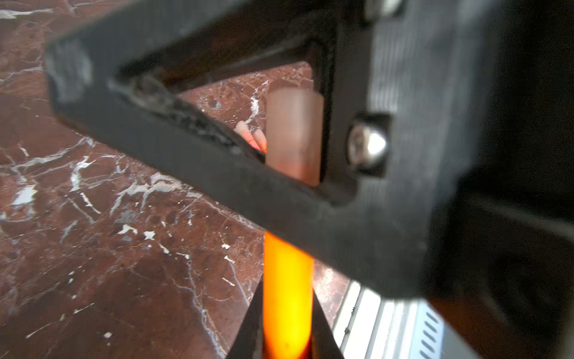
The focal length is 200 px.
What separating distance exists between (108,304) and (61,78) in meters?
0.230

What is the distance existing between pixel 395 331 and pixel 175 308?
0.251 metres

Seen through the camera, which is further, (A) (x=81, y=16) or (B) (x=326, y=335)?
(A) (x=81, y=16)

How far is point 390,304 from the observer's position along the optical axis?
0.842ft

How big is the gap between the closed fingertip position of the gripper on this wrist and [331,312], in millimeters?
176

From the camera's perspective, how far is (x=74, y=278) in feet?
0.618

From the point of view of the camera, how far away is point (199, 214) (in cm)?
24.4

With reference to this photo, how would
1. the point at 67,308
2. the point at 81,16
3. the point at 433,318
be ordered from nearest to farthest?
the point at 67,308 → the point at 433,318 → the point at 81,16

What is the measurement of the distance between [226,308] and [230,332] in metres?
0.015

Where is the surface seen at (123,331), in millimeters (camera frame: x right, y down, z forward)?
(-146, 129, 181)

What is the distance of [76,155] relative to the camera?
0.774 ft

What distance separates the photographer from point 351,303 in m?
0.245

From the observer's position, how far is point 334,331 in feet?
0.706

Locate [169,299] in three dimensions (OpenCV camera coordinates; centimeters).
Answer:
(-11.6, 11.3, 20.0)

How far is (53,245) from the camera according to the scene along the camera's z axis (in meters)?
0.195

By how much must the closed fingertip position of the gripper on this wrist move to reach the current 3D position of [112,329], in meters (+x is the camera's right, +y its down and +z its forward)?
(-0.155, 0.075, 0.086)

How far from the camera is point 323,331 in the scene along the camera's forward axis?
6.3 centimetres

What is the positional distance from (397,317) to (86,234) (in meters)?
0.361

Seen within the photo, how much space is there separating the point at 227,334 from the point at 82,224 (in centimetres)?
22.7

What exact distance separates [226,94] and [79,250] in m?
0.267

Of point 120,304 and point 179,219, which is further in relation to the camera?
point 179,219

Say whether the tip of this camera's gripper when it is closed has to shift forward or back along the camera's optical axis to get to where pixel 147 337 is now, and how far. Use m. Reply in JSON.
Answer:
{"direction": "forward", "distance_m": 0.090}

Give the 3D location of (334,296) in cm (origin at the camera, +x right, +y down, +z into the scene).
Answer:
(5.8, 13.2, 24.2)

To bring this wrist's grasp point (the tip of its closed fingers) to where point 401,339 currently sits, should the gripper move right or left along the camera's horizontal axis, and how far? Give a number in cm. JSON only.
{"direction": "right", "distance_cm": 13.8}

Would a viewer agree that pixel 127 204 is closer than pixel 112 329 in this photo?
No

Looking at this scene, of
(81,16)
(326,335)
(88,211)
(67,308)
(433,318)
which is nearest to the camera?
(326,335)

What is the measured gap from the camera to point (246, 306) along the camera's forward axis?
21.5cm
